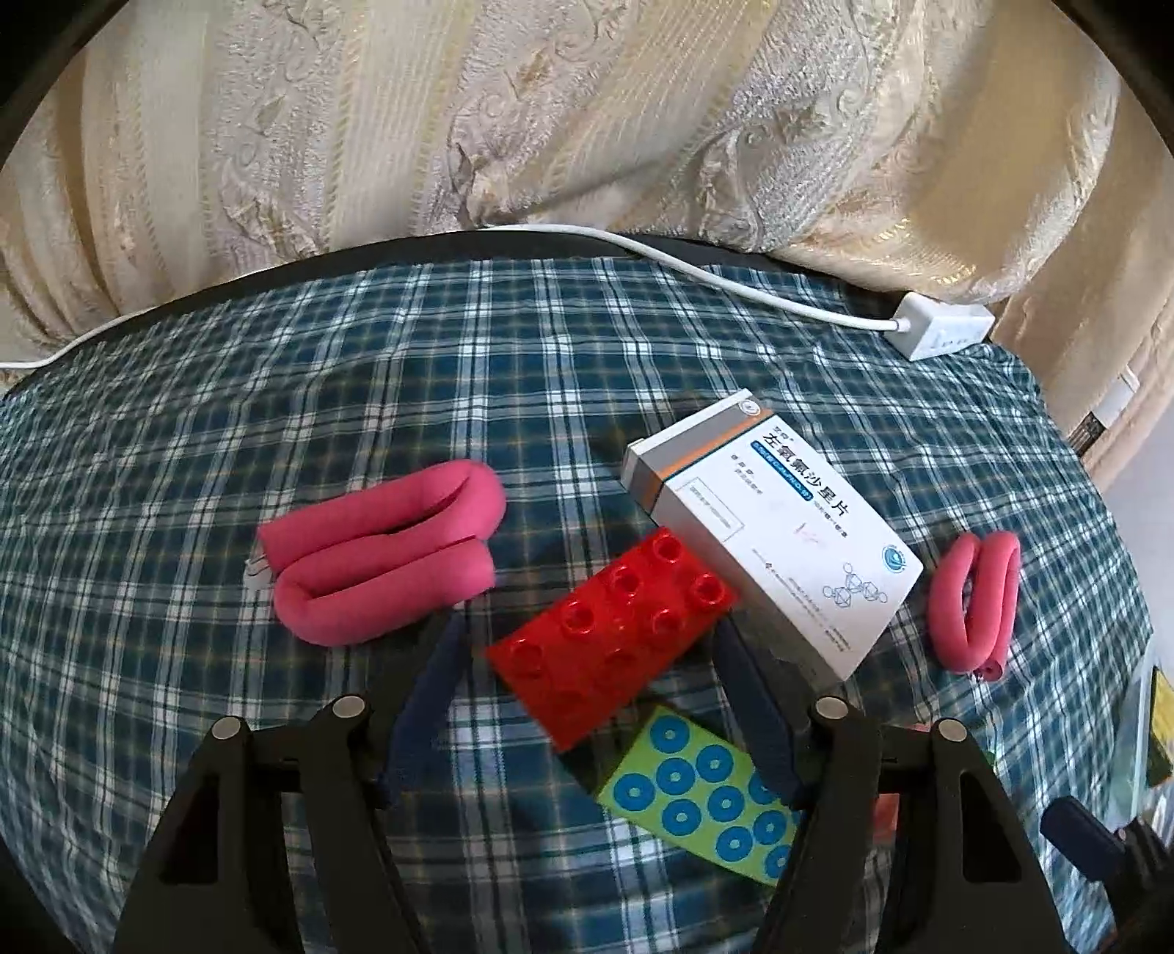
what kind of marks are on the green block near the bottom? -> blue rings with small dots inside
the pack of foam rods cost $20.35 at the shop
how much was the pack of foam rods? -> the pack of foam rods cost $20.35.
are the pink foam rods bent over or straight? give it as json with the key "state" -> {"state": "bent over"}
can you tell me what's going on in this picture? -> a dark gripper is reaching over a checked cloth around a studded toy brick, with a medicine box, some bent foam rods and a patterned block nearby and a pale curtain behind.
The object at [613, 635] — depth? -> Estimated at 10.7 cm.
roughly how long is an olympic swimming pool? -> an olympic swimming pool is 50 metres long.
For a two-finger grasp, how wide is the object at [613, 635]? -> Close to 3.0 cm.
